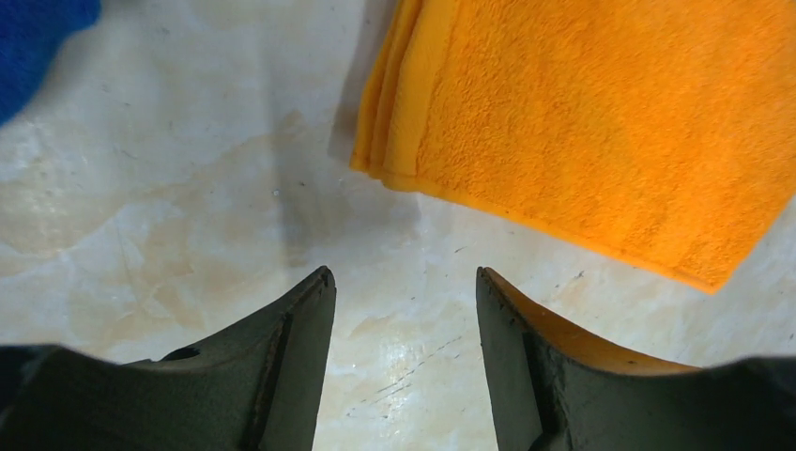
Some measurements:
lateral correction for the half-rolled orange terry towel @ (587,116) = right
claw tip to the blue towel @ (39,23) distance = 11.9 cm
forward fingertip travel left to the half-rolled orange terry towel @ (587,116) = 5.9 cm
